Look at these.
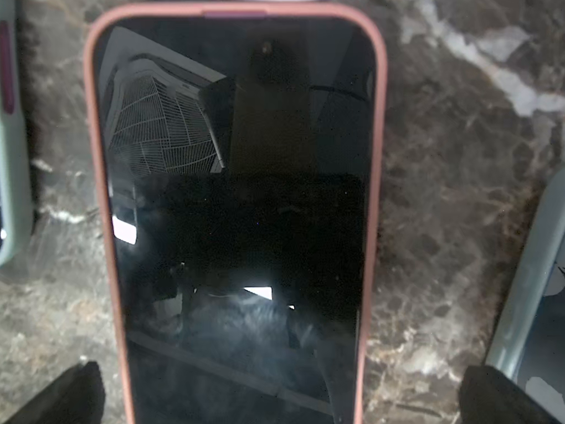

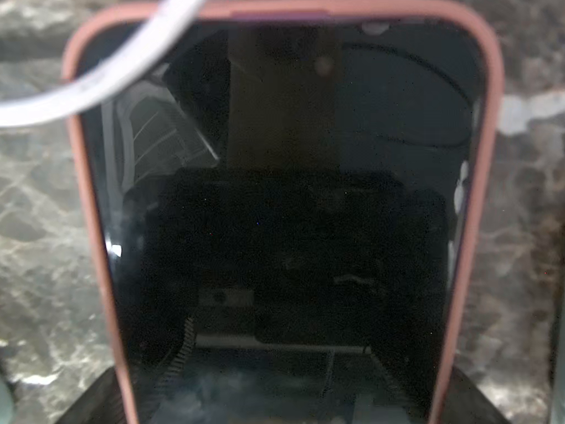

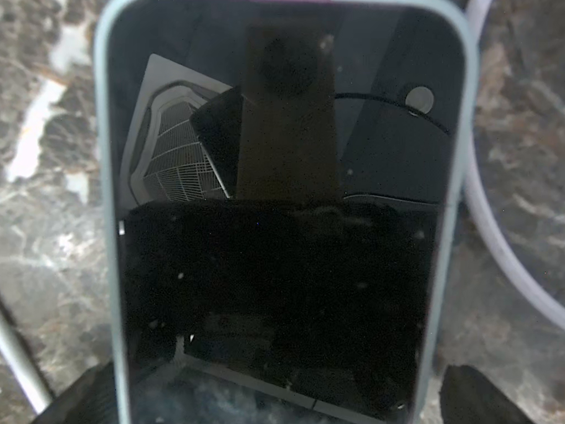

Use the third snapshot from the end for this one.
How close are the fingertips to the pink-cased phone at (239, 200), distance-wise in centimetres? 4 centimetres
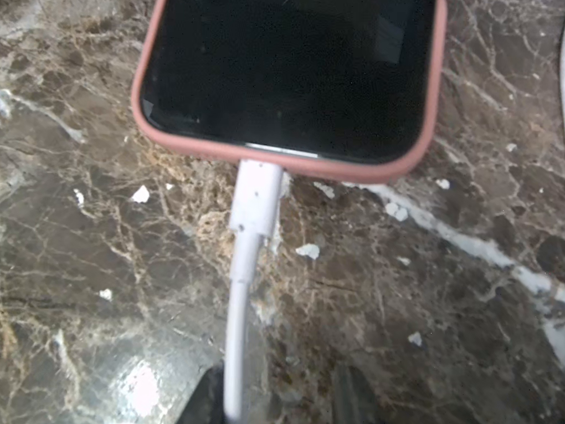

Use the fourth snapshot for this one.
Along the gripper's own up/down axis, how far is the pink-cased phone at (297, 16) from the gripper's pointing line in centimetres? 8 centimetres up
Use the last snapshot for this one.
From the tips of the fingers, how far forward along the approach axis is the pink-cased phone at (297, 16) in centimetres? 3 centimetres
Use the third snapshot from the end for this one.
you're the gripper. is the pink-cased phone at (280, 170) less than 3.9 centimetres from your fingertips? nope
